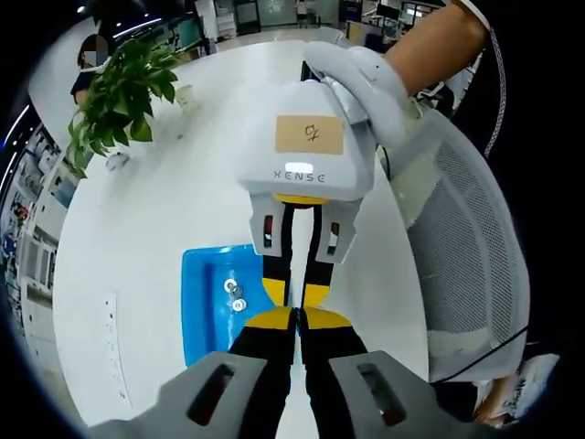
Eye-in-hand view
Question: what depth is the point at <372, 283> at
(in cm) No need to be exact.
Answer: around 26 cm

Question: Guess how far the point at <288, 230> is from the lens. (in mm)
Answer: around 160 mm

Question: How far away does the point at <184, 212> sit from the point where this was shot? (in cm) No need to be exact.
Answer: around 33 cm

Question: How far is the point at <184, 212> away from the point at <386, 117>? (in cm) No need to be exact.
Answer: around 36 cm

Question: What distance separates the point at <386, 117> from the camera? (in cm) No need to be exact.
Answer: around 6 cm

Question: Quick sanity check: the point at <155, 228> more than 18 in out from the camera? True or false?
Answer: false

